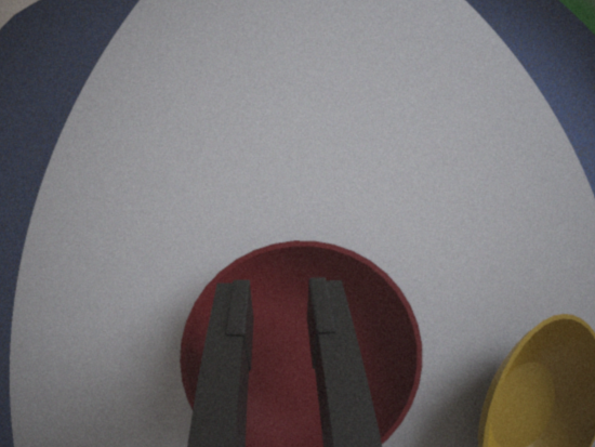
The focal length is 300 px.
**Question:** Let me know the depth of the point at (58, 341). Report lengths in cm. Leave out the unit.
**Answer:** 14.3

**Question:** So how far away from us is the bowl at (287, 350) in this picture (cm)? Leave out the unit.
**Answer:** 14.6

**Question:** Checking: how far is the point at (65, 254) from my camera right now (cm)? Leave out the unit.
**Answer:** 16.8

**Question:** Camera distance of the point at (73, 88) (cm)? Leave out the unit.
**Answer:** 125.2

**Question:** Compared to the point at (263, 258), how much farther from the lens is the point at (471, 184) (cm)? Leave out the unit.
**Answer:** 4.4

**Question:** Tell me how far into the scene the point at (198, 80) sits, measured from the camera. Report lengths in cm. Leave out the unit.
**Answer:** 23.3

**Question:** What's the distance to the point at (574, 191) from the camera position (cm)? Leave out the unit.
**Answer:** 19.3

